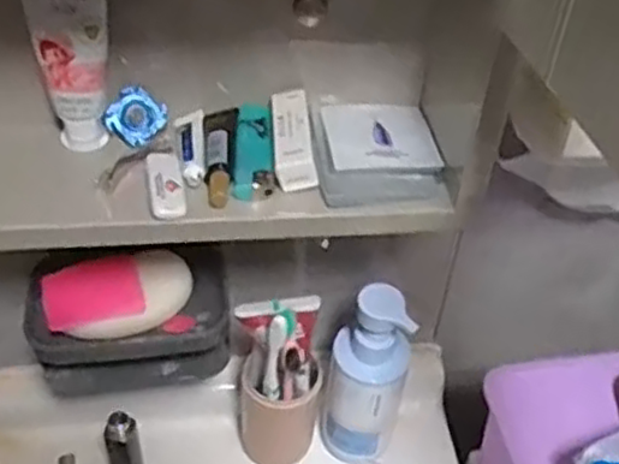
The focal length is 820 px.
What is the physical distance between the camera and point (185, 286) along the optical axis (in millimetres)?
547

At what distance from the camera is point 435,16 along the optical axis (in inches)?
19.23

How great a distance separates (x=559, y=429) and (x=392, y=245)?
0.613ft

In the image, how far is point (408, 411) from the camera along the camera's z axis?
2.261 feet

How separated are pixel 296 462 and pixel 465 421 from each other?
0.526 ft

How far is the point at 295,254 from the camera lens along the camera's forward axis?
67.4 cm

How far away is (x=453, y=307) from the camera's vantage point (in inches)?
28.14

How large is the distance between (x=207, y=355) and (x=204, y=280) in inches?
2.03

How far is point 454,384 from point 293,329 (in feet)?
0.82

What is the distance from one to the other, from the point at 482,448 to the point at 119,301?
320 millimetres

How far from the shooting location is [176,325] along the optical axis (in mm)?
534

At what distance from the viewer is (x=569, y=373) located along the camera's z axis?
0.63m

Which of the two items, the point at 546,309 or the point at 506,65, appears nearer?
the point at 506,65

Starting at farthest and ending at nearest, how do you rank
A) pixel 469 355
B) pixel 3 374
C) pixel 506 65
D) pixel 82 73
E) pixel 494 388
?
pixel 469 355 → pixel 3 374 → pixel 494 388 → pixel 82 73 → pixel 506 65

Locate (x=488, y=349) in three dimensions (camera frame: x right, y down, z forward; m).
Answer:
(0.162, 0.106, 0.739)

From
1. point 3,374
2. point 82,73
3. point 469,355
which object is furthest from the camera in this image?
point 469,355

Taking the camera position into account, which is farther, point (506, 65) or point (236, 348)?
point (236, 348)

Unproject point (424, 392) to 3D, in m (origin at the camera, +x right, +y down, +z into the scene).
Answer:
(0.100, 0.139, 0.711)

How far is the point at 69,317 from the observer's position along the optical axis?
1.700ft

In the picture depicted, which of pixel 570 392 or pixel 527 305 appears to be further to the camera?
pixel 527 305

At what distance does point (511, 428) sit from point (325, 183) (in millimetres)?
247

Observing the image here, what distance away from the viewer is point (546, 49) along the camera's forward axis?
334 millimetres

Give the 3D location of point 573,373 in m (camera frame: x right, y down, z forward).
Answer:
(0.203, 0.108, 0.626)
